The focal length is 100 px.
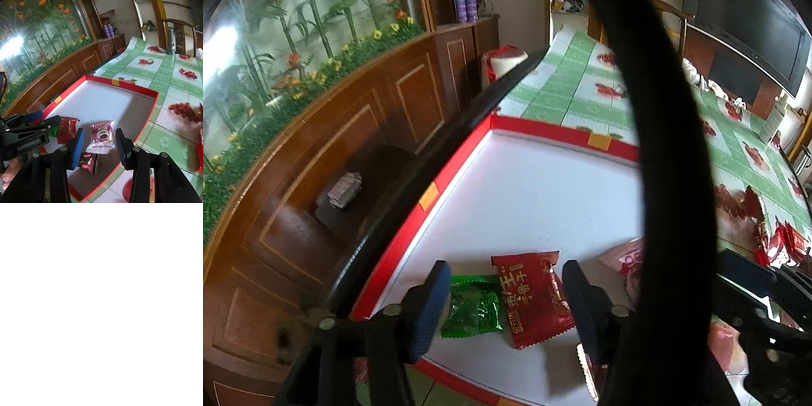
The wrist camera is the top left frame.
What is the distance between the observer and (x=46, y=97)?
0.886 meters

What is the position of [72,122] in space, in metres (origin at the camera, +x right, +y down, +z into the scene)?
(-0.066, 0.048, 0.212)

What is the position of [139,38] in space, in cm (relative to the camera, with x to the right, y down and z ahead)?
(23.1, -37.9, 45.9)

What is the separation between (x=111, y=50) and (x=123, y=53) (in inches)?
38.00

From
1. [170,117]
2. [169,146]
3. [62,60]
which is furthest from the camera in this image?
[62,60]

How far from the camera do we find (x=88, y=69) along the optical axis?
123.5 cm

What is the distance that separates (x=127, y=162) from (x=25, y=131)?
0.134 meters

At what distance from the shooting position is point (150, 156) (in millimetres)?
65

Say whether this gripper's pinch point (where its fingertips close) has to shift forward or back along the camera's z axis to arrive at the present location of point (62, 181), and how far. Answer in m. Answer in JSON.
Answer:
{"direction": "back", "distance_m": 0.091}

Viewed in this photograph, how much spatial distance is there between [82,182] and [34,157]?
0.128 metres

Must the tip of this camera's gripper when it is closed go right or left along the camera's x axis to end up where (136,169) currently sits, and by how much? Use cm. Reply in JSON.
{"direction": "right", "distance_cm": 2.4}

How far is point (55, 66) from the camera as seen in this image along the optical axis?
86.8 cm

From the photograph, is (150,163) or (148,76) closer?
(150,163)

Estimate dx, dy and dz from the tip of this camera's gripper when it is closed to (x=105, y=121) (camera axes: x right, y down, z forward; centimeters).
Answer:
(1.0, 0.2, 8.1)

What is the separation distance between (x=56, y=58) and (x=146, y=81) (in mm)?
963

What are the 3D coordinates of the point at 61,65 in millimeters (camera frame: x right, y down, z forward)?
(-420, -383, 914)

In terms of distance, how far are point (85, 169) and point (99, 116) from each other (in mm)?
123

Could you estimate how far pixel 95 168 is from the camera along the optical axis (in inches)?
5.07

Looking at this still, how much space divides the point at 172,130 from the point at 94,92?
0.780ft

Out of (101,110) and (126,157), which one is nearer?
(126,157)

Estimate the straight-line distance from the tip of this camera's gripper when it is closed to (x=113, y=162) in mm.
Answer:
68

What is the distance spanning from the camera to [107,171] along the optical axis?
0.440 feet

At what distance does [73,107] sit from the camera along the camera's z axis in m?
0.272

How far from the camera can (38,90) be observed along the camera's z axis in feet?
2.602

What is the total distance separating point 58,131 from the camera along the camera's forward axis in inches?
8.15

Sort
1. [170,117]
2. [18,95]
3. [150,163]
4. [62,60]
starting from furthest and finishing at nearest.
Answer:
[62,60] > [18,95] > [170,117] > [150,163]

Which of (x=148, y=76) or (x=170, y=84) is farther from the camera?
(x=148, y=76)
